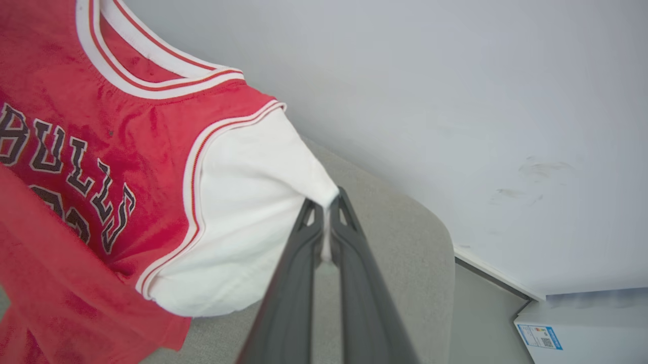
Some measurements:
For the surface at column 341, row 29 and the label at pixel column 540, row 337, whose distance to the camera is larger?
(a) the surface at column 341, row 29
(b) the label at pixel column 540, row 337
b
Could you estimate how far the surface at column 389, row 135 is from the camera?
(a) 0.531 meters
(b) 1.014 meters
a
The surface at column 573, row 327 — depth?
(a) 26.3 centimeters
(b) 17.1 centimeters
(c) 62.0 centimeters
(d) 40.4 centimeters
c
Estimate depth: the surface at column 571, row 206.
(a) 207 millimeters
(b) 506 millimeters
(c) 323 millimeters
b
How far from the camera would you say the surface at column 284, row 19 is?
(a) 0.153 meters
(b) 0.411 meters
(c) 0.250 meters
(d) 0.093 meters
b
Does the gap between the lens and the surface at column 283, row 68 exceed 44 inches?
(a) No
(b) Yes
a
